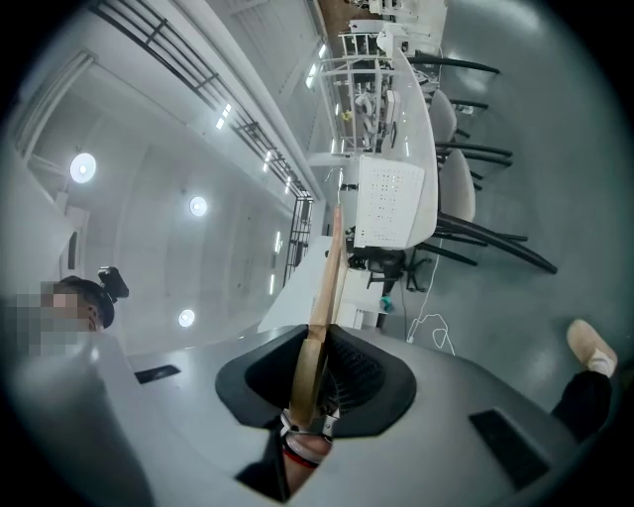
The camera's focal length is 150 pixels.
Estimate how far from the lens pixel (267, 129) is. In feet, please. About 7.4 ft
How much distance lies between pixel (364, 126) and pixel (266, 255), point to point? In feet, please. About 20.0 ft
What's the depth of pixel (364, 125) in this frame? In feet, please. About 7.5 ft
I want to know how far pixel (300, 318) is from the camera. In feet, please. About 12.9 ft
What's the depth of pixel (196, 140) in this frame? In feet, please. About 9.1 ft
